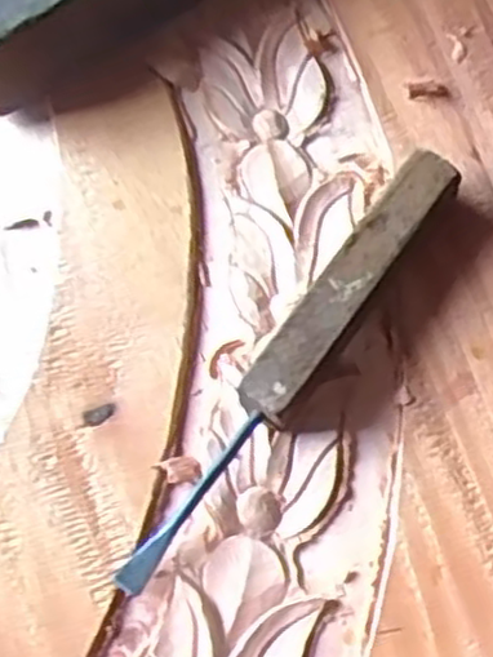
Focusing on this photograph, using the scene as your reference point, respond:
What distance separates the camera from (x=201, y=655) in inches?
12.87

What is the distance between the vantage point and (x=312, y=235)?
0.407m

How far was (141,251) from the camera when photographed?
402 mm

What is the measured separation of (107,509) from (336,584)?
95 mm

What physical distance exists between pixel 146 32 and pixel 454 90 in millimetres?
152

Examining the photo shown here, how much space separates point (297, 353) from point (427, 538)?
3.56 inches

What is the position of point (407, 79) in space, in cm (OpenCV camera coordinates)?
(7.9, -12.0, 43.7)

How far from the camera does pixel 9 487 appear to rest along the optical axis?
360 mm

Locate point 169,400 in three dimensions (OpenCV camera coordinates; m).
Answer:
(-0.031, 0.031, 0.372)

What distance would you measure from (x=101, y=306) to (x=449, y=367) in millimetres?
152

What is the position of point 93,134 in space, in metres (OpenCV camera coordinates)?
(-0.069, -0.088, 0.435)

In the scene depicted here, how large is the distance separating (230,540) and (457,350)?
12.5 centimetres

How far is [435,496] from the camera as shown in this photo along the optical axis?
0.344 m

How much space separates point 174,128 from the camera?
1.424 ft

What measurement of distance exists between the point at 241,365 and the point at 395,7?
0.207m

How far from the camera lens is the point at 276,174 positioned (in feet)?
1.376

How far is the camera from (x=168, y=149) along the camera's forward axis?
430mm

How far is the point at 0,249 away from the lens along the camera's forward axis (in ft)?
1.350
